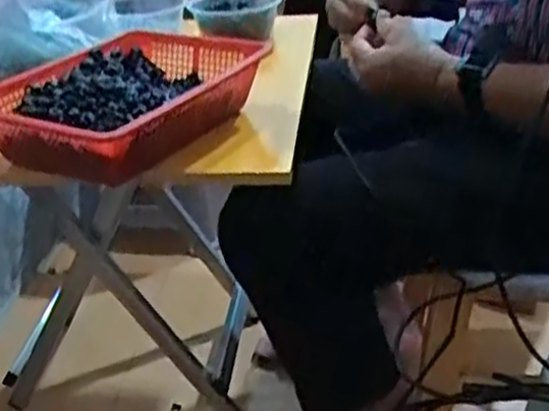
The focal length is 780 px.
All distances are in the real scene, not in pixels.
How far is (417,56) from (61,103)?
0.381 m

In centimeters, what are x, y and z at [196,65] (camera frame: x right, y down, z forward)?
(-10.2, -18.2, 101.2)

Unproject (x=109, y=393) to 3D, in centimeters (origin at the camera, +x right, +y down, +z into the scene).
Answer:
(-28.3, 32.3, 133.4)

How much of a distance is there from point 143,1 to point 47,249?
56.5cm

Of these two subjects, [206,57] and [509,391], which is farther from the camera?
[206,57]

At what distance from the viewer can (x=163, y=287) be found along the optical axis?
1.470m

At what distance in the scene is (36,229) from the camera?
1626 millimetres

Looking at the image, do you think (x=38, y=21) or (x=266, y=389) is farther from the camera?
(x=266, y=389)

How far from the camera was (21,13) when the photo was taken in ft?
3.665

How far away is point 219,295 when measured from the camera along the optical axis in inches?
56.06

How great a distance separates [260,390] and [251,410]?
4.4 centimetres

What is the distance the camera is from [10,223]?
156.7 centimetres

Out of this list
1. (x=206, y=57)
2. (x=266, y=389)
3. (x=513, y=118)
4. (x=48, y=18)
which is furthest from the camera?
(x=266, y=389)

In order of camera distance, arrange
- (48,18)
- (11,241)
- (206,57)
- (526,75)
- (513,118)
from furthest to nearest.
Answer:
(11,241) > (48,18) > (206,57) > (513,118) > (526,75)

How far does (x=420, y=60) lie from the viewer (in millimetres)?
840

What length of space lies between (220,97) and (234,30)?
431 millimetres

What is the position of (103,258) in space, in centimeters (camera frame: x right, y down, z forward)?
(-23.7, 7.4, 107.3)

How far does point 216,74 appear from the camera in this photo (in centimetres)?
100.1

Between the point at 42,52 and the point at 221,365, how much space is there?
603 millimetres

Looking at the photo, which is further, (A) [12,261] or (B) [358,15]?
(A) [12,261]

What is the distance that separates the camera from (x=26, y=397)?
4.243 ft

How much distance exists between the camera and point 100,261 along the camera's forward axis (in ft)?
3.536

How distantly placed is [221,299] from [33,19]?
23.39 inches
